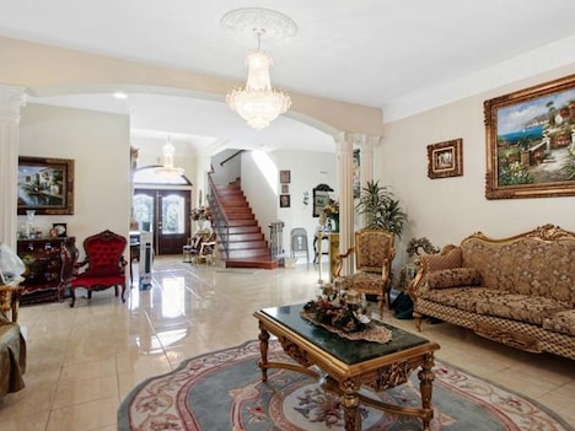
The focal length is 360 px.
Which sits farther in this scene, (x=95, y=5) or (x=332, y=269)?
(x=332, y=269)

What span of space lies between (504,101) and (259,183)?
7.91 metres

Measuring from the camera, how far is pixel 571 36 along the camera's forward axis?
10.9 feet

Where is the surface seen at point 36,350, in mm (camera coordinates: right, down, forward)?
(-2429, 1319, 3783)

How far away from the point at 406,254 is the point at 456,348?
2139mm

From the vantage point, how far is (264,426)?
227 centimetres

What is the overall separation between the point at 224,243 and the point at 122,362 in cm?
616

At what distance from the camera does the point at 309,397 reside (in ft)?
8.51

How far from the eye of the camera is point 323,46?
3.76 metres

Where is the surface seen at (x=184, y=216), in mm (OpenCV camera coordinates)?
(-3454, 33, 12688)

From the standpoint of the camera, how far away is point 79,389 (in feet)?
9.54

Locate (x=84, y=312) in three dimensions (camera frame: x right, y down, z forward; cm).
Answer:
(-271, 131, 516)

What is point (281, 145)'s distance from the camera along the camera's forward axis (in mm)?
9307

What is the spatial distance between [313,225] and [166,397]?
7.67 m

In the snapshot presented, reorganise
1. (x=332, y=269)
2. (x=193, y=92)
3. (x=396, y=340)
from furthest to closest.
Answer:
(x=332, y=269) > (x=193, y=92) > (x=396, y=340)

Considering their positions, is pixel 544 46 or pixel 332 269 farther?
pixel 332 269

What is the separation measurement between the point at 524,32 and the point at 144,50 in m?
3.99

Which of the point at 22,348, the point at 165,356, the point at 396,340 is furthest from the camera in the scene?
the point at 165,356

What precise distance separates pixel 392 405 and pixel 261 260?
7053 mm

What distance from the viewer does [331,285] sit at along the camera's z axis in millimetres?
2732

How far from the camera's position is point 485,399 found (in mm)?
2445

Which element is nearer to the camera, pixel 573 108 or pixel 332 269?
pixel 573 108

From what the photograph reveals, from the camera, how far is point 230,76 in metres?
4.71
